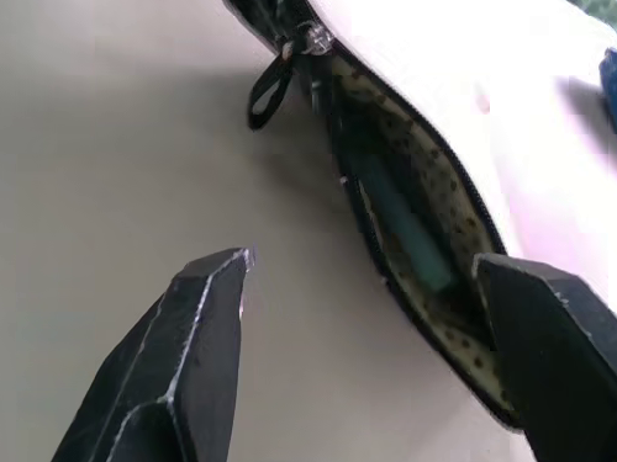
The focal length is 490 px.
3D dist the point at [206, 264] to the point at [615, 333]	6.3 centimeters
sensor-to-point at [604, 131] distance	49.1 centimeters
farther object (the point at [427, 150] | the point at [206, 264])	the point at [427, 150]
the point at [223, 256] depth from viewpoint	9.0 centimeters
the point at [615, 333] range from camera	6.4 centimeters
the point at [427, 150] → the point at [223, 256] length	10.9 centimeters
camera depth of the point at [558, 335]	7.0 centimeters
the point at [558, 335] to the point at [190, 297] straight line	5.5 centimeters
